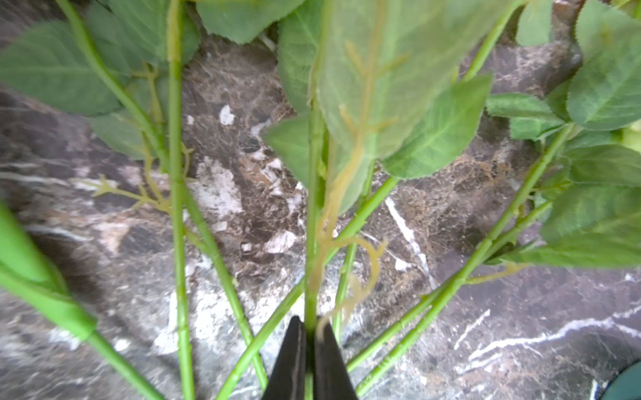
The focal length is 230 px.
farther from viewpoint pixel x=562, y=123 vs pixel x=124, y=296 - Pixel x=562, y=123
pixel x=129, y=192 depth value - 10.7 centimetres
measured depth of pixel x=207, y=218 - 11.8 centimetres
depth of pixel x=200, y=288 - 12.1 centimetres
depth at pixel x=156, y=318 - 11.7 centimetres
